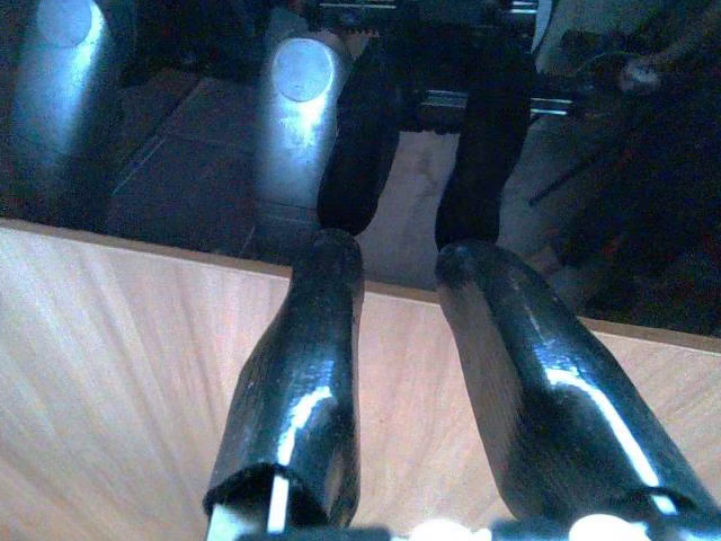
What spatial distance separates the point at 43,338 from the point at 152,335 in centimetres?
6.5

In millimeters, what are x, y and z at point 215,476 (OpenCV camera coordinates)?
(-20, 29, 61)

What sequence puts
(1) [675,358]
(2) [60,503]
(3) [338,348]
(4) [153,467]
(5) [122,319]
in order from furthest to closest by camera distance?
(2) [60,503] → (4) [153,467] → (5) [122,319] → (1) [675,358] → (3) [338,348]

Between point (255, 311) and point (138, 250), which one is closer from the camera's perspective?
point (138, 250)

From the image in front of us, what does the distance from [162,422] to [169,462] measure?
0.218 feet

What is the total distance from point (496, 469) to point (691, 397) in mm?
89

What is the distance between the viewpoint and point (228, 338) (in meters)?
0.175

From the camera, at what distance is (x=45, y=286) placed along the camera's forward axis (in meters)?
0.168

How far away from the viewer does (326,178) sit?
112 millimetres

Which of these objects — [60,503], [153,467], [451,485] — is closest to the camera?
[451,485]

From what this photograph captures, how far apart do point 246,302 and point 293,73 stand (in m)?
0.082

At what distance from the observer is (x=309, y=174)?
11.0cm

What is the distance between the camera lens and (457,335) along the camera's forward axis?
0.312ft

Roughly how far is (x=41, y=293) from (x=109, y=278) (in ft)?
0.131

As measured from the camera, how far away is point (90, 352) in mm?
208

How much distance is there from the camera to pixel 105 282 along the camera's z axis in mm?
160

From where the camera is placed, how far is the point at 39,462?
1.178 ft

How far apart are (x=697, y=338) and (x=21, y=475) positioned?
0.499 meters

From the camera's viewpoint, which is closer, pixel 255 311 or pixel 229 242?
pixel 229 242

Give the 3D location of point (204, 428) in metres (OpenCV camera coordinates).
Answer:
(-0.086, 0.092, 0.248)

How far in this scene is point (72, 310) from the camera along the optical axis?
180 mm

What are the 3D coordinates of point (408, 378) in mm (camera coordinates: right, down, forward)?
(16, 38, 150)

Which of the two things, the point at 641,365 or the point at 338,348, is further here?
the point at 641,365
